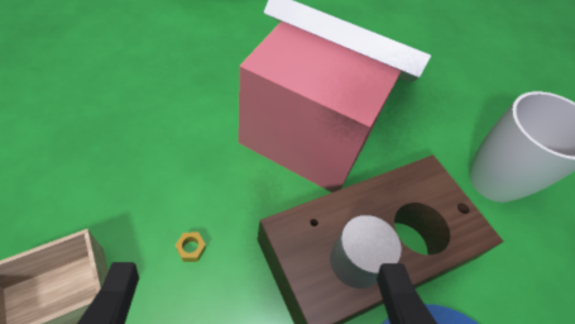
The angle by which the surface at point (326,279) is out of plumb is 90 degrees.
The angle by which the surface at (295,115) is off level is 90 degrees.
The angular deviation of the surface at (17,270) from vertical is 0 degrees.
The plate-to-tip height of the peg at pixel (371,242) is 3.4cm.
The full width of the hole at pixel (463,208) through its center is 0.9cm.
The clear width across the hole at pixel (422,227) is 4.0cm.
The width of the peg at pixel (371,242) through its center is 3.5cm.
